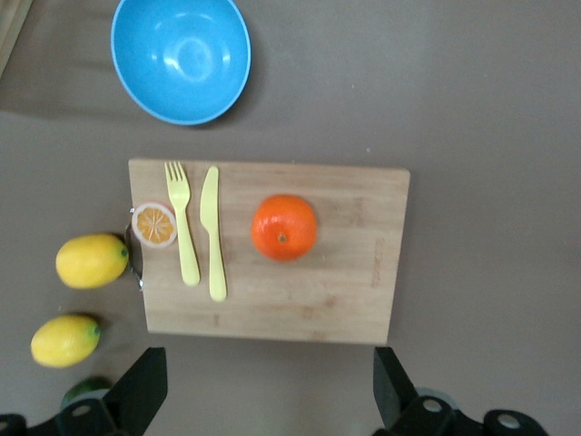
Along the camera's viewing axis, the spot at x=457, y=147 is 41cm out.
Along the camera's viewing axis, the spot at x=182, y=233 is 43cm out.
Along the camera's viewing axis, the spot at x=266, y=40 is 38cm out.
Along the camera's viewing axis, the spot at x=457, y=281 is 46cm out.
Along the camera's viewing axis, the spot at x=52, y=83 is 40cm out.
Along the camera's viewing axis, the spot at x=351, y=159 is 42cm out.
